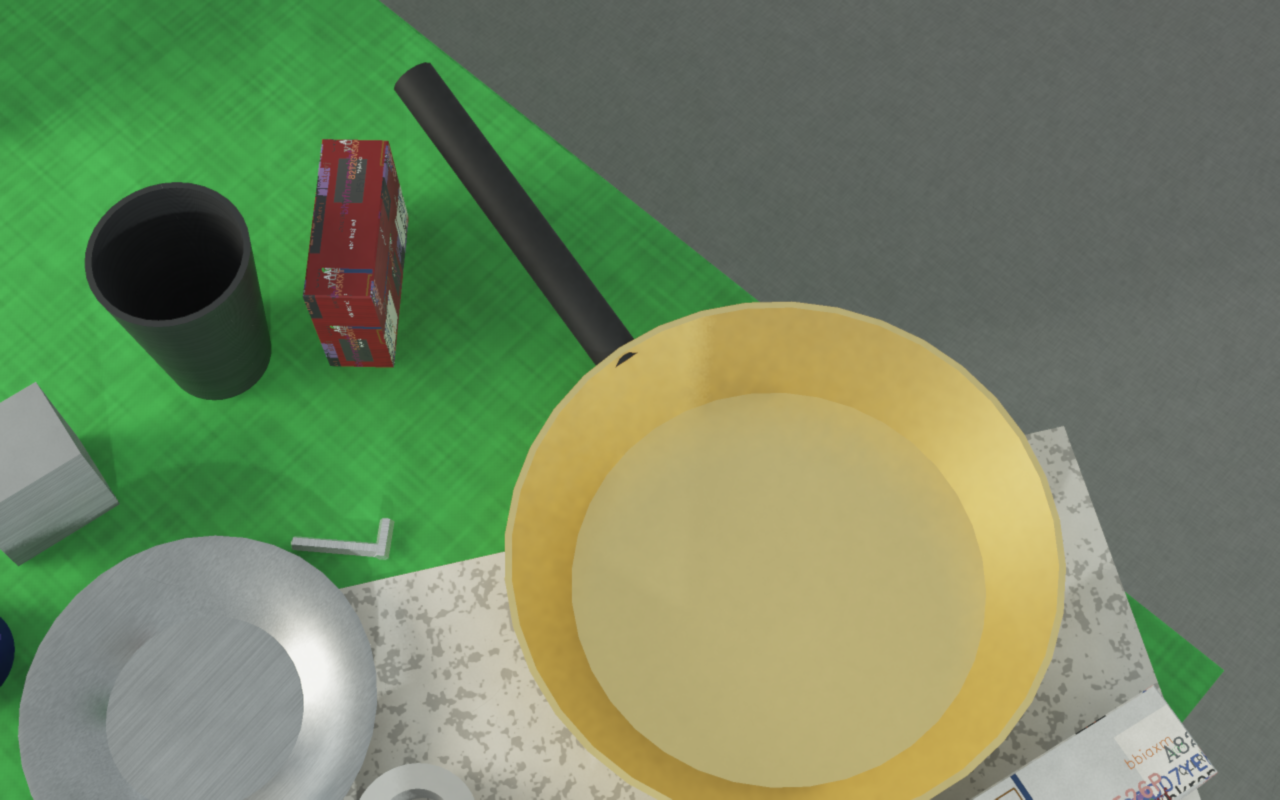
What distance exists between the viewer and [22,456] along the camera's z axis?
760mm

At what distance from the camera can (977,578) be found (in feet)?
2.594

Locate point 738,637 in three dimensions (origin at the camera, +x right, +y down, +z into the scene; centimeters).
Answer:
(4.4, 10.5, 78.1)

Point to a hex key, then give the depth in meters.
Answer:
(350,546), 0.800 meters

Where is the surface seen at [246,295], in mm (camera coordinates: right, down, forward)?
(-172, -46, 768)

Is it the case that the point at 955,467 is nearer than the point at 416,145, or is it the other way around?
the point at 955,467

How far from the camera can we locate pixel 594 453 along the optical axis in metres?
0.804

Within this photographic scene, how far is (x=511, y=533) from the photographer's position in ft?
2.488

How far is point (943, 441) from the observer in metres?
0.806

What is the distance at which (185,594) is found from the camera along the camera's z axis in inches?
30.95

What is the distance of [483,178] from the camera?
811mm

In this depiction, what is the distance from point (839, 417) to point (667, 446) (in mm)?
82

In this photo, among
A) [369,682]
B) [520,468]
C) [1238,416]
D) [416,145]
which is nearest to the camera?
[369,682]

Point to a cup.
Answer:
[178,276]

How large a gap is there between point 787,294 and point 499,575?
78.5 cm

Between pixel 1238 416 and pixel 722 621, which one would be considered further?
pixel 1238 416

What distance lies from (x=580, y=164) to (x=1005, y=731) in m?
0.354

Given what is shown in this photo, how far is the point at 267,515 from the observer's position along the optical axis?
813 mm

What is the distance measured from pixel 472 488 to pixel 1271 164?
103.9 centimetres
